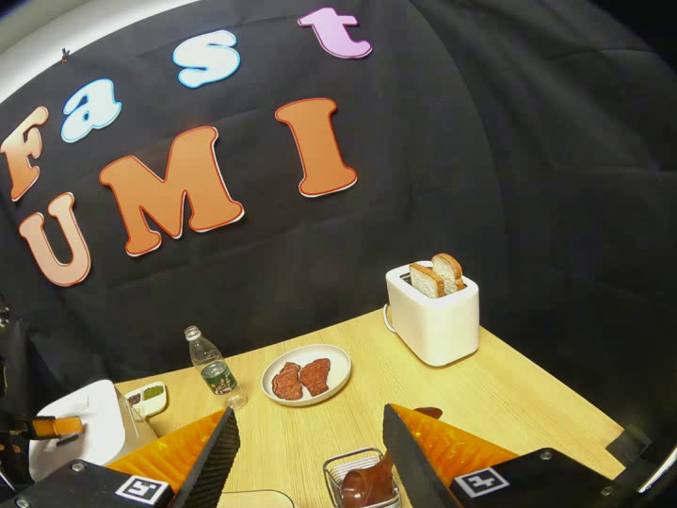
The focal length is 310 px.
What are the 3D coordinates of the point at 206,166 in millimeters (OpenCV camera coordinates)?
(-333, -265, 702)

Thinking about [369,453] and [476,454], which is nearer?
[476,454]

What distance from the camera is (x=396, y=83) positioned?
76.8 cm

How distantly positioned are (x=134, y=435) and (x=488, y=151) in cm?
119.5

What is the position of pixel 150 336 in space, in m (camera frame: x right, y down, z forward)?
(-0.580, 0.284, 0.772)

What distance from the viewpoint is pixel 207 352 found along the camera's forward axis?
0.502m

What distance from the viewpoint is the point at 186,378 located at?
67.6cm

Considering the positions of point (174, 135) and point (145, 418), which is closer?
point (145, 418)

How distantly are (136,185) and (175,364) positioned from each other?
641mm

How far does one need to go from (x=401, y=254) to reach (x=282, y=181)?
41.5cm

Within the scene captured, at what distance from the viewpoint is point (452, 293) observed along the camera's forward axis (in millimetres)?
485

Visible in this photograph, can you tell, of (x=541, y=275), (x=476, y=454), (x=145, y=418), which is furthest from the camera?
(x=541, y=275)

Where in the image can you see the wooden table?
[508, 402]

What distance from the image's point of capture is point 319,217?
80.9 centimetres

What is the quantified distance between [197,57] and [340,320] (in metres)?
0.997

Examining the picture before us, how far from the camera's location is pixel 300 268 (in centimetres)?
82.6

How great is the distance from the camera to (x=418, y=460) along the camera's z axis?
3.21 inches

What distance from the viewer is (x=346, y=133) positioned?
2.538ft
